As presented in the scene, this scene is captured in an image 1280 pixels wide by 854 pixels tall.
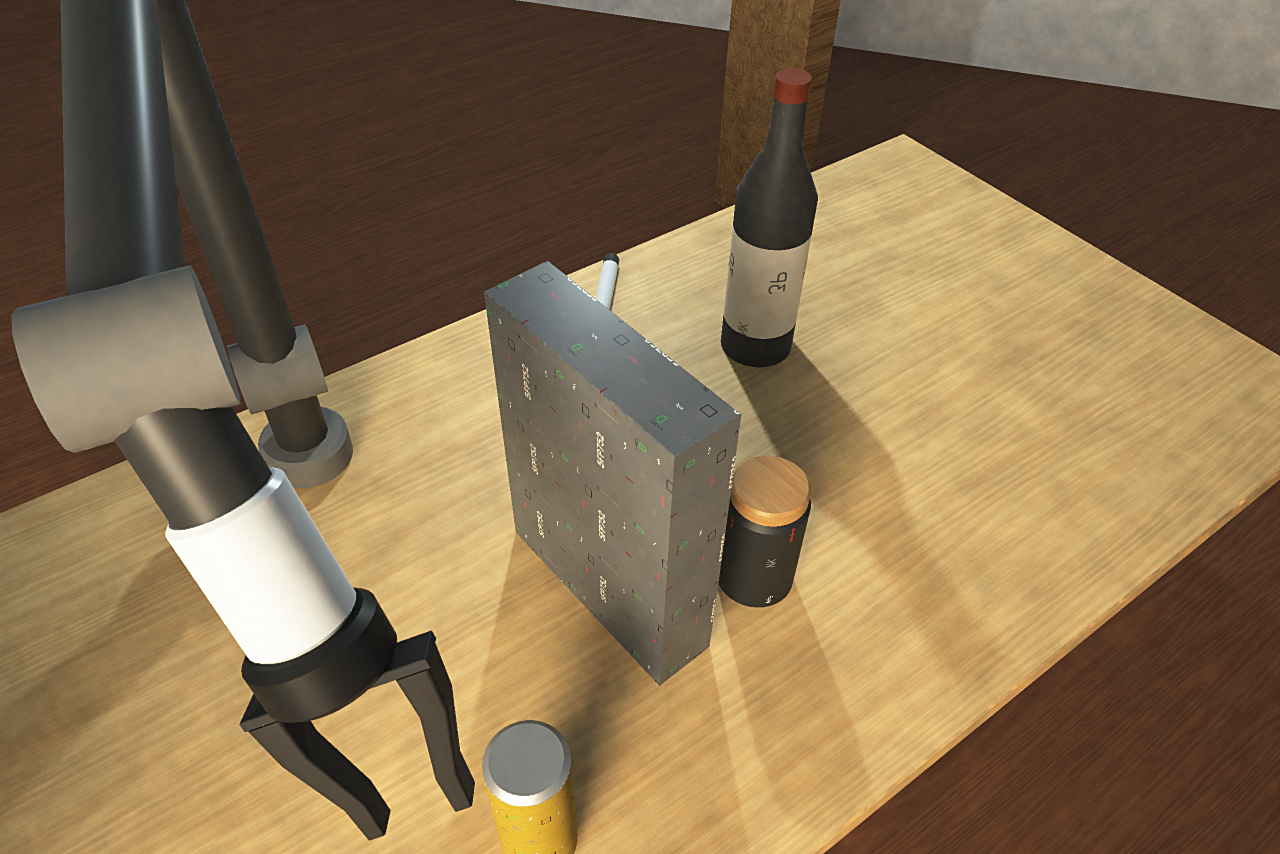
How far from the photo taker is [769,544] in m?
0.725

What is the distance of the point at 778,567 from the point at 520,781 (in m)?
0.280

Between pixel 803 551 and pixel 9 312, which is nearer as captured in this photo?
pixel 803 551

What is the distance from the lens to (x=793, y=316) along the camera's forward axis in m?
0.964

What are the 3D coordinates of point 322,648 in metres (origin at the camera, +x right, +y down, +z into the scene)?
(-0.142, 0.099, 0.426)

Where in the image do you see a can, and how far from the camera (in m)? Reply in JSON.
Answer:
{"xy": [531, 789], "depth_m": 0.555}

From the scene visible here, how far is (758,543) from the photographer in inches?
28.59

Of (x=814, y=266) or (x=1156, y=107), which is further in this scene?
(x=1156, y=107)

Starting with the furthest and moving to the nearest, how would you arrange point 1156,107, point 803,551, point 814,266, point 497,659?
point 1156,107 > point 814,266 > point 803,551 > point 497,659

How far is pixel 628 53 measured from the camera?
2808mm

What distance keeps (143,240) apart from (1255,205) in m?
2.611

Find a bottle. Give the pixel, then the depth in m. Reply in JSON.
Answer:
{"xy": [771, 235], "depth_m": 0.874}

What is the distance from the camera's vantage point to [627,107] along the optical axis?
2.593 m

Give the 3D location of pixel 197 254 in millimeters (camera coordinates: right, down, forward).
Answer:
(-986, -384, 2120)

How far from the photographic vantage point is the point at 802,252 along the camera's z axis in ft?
2.958

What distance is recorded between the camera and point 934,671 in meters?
0.759

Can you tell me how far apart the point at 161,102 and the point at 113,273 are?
0.131 meters

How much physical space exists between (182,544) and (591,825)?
391 mm

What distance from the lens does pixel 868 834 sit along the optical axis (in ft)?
4.207
